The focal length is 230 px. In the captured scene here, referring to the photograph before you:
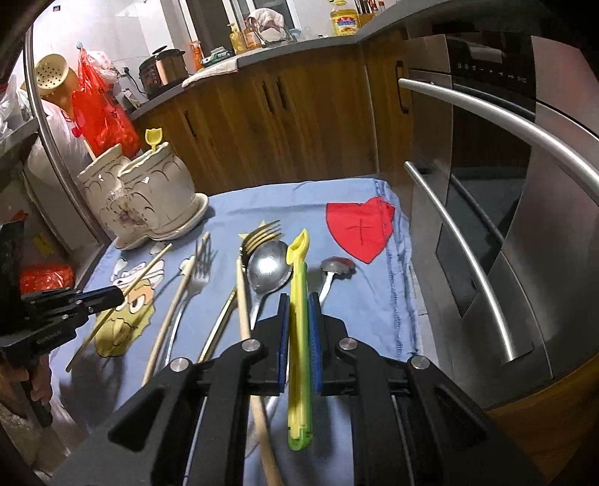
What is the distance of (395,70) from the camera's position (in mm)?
413

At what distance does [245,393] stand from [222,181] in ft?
4.06

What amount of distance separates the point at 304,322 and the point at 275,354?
3.6 centimetres

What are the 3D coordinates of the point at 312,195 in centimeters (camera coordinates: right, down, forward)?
(1.9, -5.9, 27.0)

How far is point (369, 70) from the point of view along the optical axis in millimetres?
681

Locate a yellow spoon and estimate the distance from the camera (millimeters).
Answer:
[297,283], 132 millimeters

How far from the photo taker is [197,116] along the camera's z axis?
2.968 ft

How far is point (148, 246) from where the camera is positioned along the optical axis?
28.7cm

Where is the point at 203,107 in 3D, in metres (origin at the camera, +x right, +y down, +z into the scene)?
(-0.437, -0.647, 0.875)

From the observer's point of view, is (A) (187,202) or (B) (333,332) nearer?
(B) (333,332)

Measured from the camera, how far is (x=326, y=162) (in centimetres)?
107.2

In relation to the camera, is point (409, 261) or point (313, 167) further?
point (313, 167)

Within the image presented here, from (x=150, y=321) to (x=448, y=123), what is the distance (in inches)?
20.76

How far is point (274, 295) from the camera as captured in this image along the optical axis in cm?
17.9

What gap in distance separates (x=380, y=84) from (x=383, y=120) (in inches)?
5.85

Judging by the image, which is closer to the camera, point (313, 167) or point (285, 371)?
point (285, 371)

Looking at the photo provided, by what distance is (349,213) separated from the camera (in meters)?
0.23

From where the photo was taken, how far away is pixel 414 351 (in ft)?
0.39
